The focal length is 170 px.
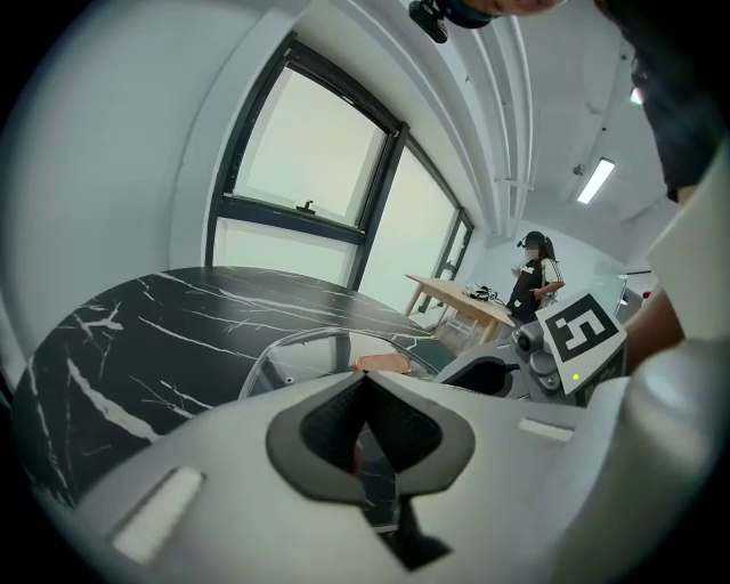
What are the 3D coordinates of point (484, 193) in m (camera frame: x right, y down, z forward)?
(1.544, -1.216, 1.783)

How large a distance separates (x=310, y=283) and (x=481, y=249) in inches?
135.57

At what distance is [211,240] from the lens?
0.553 m

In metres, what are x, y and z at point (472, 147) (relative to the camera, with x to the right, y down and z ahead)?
(0.962, -1.242, 1.117)

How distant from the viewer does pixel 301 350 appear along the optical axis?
254 mm

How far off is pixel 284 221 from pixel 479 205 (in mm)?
2277

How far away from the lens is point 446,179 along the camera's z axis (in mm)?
1557

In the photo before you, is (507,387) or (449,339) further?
(449,339)

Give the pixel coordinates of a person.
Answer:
(534, 281)

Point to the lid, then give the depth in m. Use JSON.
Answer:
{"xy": [315, 349], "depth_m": 0.268}

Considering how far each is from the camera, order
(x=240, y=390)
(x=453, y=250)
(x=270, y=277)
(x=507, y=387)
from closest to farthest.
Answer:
1. (x=507, y=387)
2. (x=240, y=390)
3. (x=270, y=277)
4. (x=453, y=250)

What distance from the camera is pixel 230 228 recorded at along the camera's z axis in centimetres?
65.3

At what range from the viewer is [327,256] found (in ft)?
3.588

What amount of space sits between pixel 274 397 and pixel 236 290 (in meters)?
0.391

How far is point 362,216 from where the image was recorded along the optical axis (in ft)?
3.654

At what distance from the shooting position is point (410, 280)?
78.83 inches

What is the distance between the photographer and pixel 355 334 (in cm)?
34.6

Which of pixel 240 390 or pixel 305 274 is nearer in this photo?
pixel 240 390

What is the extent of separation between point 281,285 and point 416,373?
40.8cm
